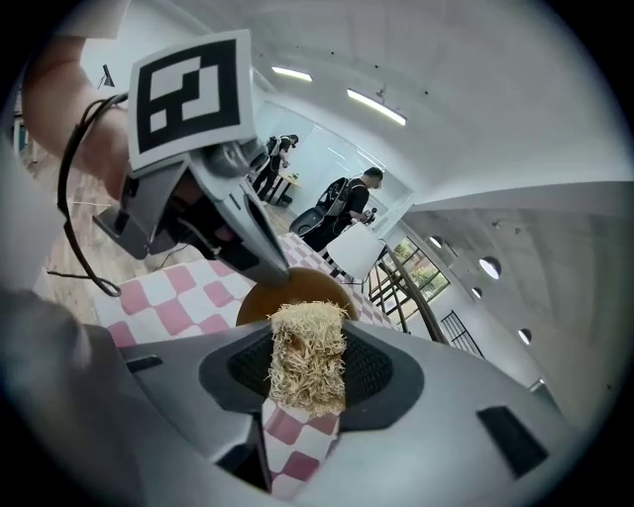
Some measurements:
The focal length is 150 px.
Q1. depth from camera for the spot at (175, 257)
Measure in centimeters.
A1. roughly 103.4 cm

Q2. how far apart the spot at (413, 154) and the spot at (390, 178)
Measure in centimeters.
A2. roughly 74.1 cm

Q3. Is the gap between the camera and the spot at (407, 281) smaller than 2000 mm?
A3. yes

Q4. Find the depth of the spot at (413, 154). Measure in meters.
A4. roughly 2.568 m

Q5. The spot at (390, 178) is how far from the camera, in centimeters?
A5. roughly 308.6 cm

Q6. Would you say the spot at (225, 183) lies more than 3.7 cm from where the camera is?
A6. yes

